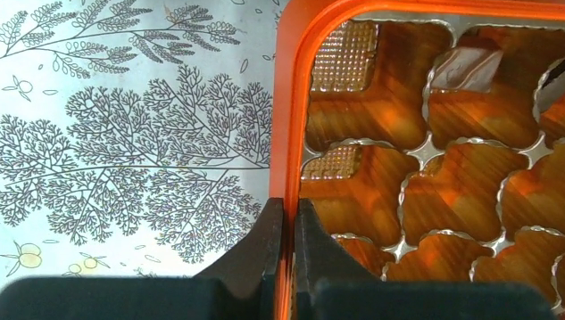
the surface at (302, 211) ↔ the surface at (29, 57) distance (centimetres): 15
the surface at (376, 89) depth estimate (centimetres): 16
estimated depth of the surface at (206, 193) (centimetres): 21
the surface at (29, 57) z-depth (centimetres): 18
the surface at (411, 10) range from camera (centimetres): 10
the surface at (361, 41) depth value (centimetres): 15
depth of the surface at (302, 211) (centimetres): 12
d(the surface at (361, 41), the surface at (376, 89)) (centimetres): 2
